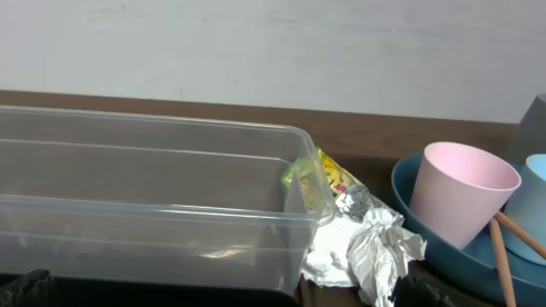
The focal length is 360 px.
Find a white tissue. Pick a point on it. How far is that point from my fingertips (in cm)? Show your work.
Where the fingertips would meet: pixel (223, 292), depth ≈ 9.5 cm
White tissue: pixel (361, 254), depth ≈ 27.9 cm
Forward = object depth - fingertip depth = 27.9 - 9.5 = 18.4 cm
Right of the fingertips ≈ 10.5 cm
Down from the fingertips ≈ 3.6 cm
Distance = √(forward² + right² + down²) = √(18.4² + 10.5² + 3.6²) = 21.5 cm
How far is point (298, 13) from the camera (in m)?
0.540
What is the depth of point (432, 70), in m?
0.586
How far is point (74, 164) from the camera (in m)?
0.348
